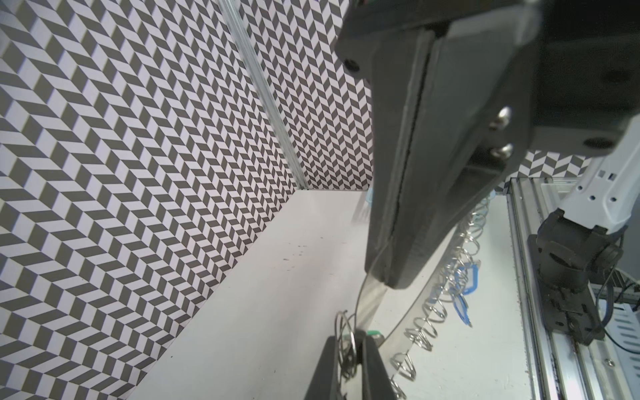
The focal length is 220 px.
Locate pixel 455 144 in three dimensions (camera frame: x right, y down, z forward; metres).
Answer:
(0.033, -0.019, 0.063)

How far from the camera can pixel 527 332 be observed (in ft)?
1.176

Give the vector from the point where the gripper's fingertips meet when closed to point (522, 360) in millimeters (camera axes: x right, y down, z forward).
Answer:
(273, 154, 241)

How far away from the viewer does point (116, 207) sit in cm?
41.9

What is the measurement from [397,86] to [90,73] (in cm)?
55.6

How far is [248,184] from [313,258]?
0.292 metres

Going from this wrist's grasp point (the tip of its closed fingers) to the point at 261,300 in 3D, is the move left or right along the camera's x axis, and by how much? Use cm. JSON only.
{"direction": "left", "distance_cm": 18.5}

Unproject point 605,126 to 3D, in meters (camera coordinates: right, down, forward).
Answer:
(0.088, -0.028, 0.074)

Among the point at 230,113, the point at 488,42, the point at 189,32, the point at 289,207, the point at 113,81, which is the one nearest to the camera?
the point at 488,42

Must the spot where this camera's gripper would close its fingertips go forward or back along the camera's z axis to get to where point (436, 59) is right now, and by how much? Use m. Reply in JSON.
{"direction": "back", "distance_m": 0.034}

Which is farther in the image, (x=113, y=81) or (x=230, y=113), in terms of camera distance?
(x=230, y=113)

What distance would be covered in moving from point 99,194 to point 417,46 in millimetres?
561

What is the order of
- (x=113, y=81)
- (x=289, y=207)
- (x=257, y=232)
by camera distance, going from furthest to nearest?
(x=289, y=207), (x=257, y=232), (x=113, y=81)

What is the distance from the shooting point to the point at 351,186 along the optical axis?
2.645 ft

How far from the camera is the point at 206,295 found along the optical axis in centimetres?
58.5

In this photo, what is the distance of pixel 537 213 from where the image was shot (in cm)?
49.8

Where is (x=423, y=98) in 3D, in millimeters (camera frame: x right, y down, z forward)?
(24, -32, 65)

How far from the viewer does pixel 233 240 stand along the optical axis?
0.638 m

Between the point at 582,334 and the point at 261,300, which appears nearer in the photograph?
the point at 582,334

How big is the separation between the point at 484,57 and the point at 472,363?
419 mm

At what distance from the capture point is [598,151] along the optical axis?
0.082 meters

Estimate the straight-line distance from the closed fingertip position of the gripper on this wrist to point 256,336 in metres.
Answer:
0.451

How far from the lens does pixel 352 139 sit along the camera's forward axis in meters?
0.693

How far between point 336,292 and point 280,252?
0.225m

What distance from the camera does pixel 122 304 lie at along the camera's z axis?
17.40 inches

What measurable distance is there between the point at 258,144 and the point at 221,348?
0.510 metres
